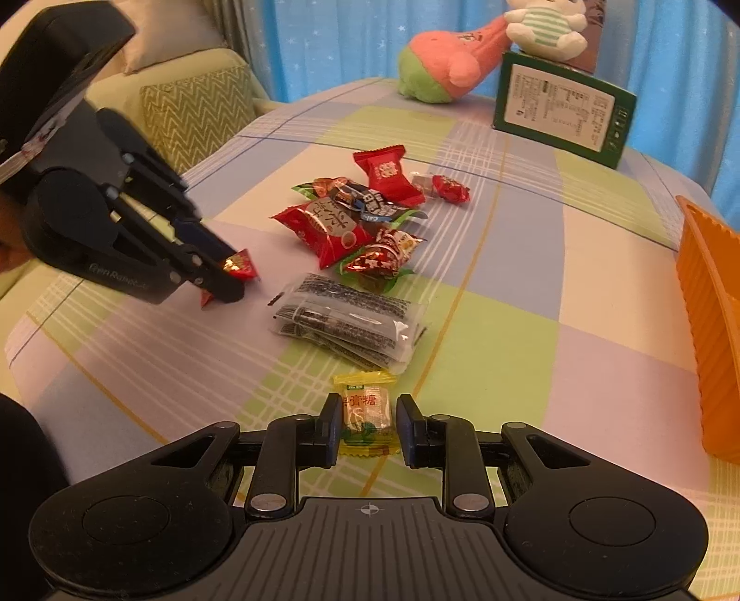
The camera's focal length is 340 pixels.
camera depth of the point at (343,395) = 14.2 cm.
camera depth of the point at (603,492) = 5.2 cm.
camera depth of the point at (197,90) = 85.2 cm.
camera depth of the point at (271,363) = 18.7 cm.
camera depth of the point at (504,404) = 17.0 cm.
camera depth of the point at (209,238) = 20.4 cm.
